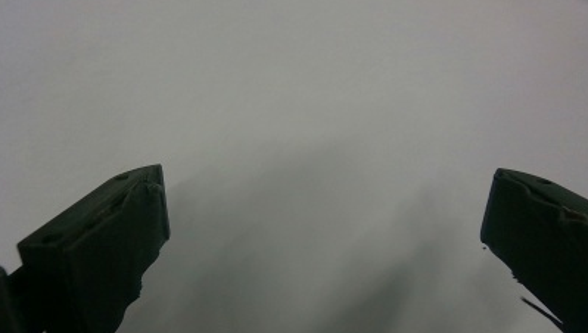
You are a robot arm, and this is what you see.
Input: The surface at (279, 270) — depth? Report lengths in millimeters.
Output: about 115 millimeters
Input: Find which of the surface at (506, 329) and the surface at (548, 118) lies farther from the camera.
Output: the surface at (548, 118)
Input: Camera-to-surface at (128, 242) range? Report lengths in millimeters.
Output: about 71 millimeters
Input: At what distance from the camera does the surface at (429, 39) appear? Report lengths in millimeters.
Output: about 182 millimeters
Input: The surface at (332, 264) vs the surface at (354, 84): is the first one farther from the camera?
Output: no
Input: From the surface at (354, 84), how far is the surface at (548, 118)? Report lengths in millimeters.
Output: about 98 millimeters
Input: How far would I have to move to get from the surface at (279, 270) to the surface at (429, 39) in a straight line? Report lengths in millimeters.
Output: about 153 millimeters
